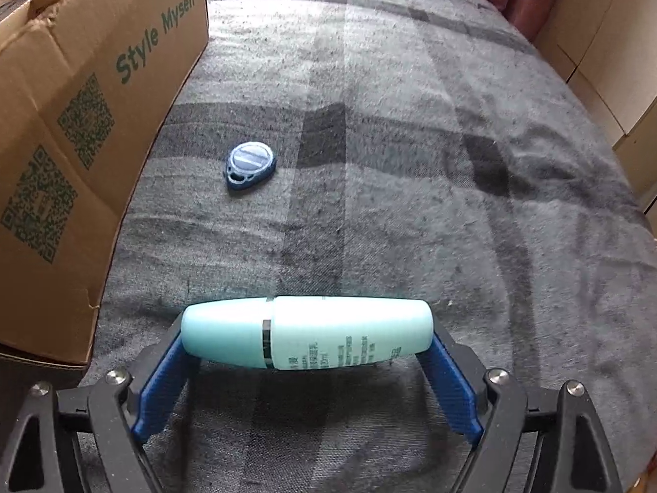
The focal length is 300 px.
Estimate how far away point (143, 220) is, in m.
0.141
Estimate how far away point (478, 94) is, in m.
0.221
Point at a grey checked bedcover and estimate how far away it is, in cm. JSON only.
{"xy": [412, 138], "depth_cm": 18.1}
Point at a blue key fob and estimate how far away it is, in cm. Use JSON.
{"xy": [249, 165], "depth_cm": 15.8}
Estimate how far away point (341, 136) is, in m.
0.178
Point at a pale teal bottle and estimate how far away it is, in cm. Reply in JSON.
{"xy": [309, 324], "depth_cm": 8.9}
